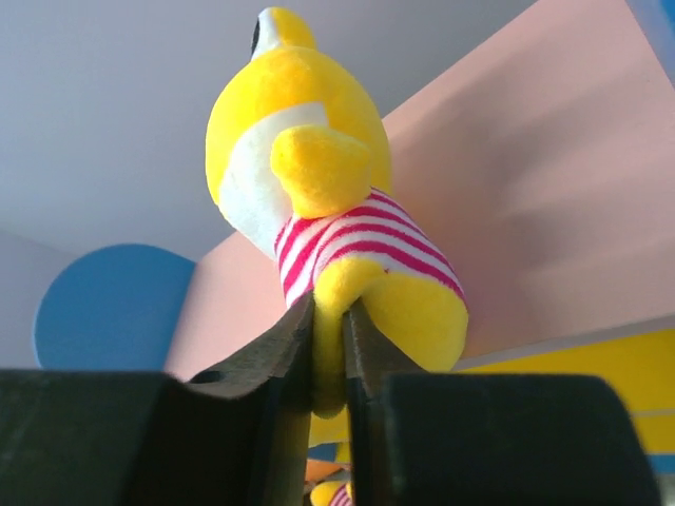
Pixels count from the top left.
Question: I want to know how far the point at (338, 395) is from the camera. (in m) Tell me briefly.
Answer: Depth: 0.119 meters.

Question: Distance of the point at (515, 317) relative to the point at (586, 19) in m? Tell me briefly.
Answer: Around 0.153 meters.

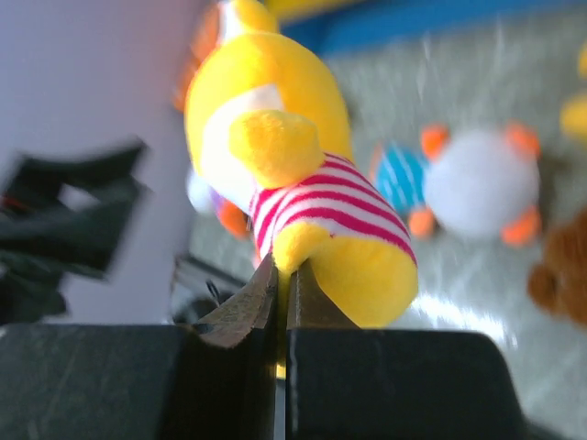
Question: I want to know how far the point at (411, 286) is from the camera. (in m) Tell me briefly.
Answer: Depth: 0.155 meters.

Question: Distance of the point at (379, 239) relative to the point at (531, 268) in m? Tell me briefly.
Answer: Around 0.334 meters.

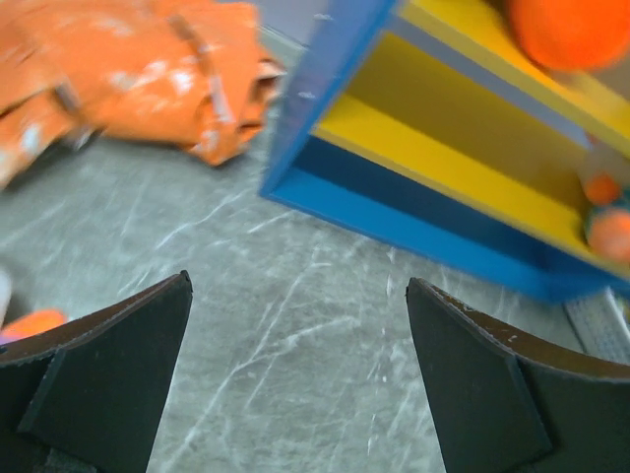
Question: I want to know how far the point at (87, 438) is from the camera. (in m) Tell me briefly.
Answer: Depth: 0.083 meters.

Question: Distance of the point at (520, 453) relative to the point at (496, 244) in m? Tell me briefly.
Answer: Around 0.590 meters.

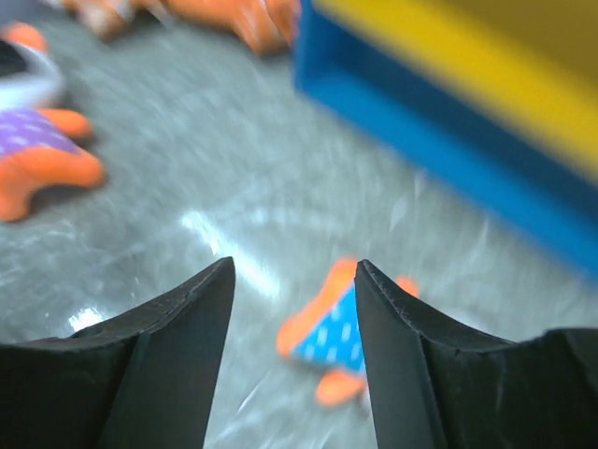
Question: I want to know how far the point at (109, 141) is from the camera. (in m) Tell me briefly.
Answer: Depth: 0.415 meters.

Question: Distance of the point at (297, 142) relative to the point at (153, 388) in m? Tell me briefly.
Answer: Around 0.380 meters.

